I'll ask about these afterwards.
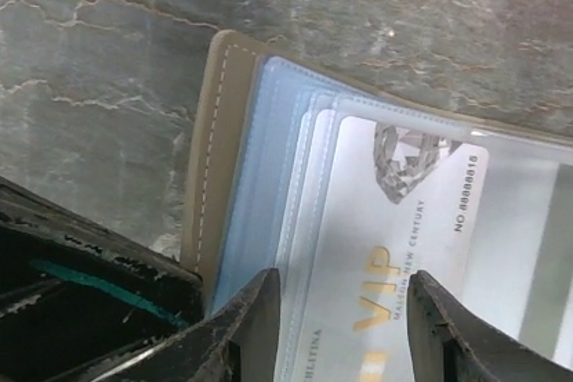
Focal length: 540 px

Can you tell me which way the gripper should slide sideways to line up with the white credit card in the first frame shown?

right

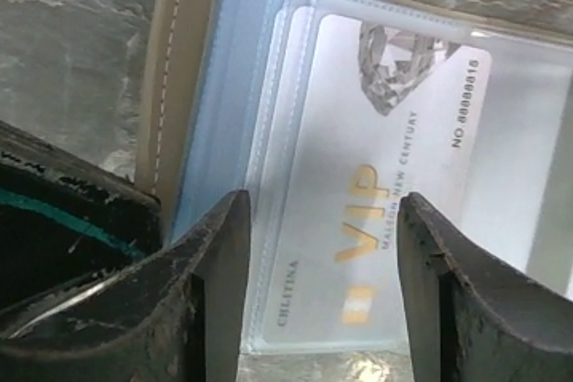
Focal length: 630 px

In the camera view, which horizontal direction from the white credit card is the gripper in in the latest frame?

left

